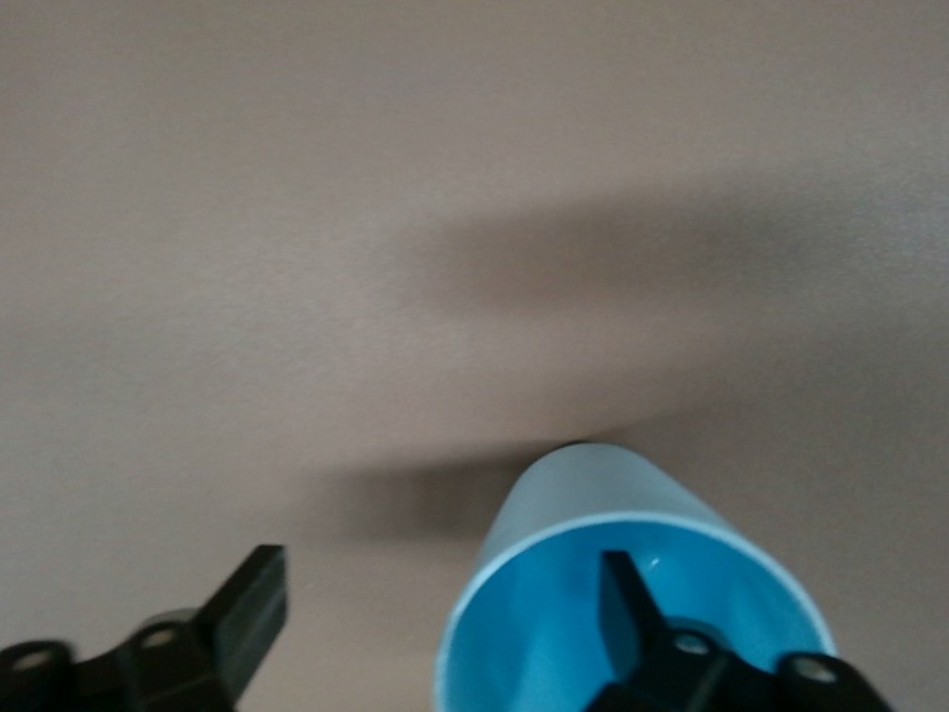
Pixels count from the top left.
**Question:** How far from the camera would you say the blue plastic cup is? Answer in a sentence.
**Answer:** The blue plastic cup has a depth from the camera of 169 millimeters.

